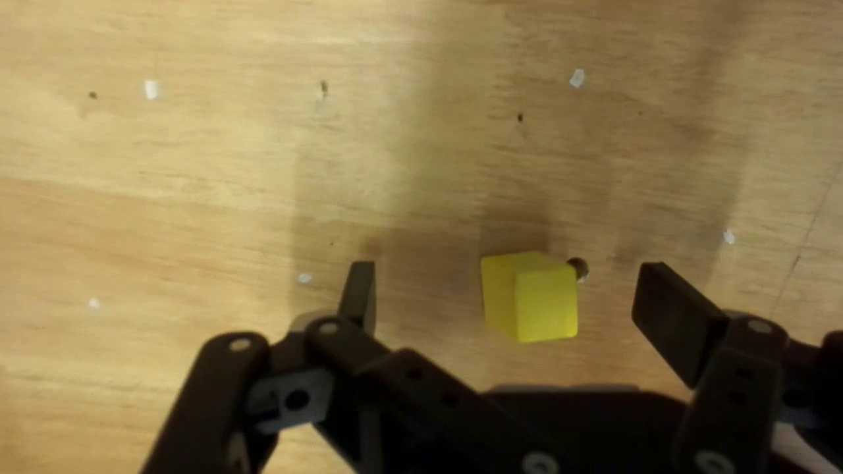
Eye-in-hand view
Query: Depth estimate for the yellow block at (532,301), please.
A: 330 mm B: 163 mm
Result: B: 163 mm
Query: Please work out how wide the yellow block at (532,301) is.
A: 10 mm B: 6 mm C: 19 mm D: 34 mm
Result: D: 34 mm
